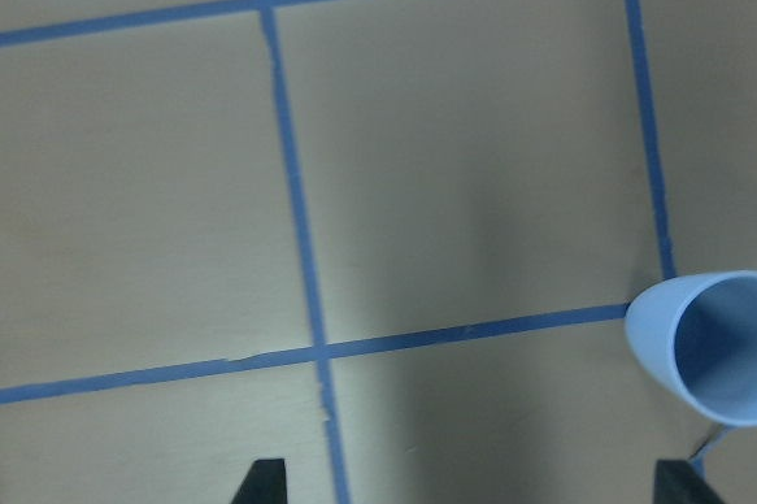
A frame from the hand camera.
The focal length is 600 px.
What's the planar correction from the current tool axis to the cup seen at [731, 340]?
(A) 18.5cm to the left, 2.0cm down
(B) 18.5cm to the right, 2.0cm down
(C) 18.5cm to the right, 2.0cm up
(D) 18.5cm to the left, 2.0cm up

B

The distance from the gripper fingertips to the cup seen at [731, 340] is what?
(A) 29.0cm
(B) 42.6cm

A

